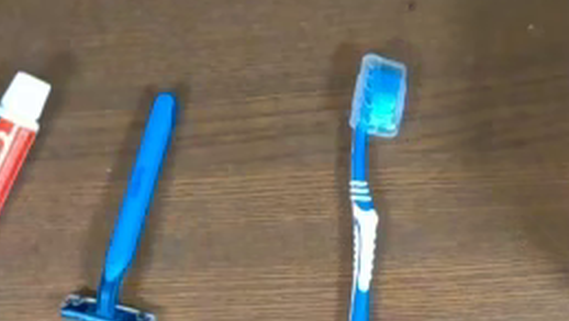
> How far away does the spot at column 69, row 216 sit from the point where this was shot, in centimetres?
~35.1 centimetres
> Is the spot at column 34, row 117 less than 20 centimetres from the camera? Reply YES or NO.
NO
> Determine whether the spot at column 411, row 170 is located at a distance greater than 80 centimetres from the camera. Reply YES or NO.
NO
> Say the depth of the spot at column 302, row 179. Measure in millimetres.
~345 millimetres
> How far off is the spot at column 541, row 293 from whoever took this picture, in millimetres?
~326 millimetres
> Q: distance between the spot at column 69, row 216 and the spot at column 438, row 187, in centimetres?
~17.7 centimetres
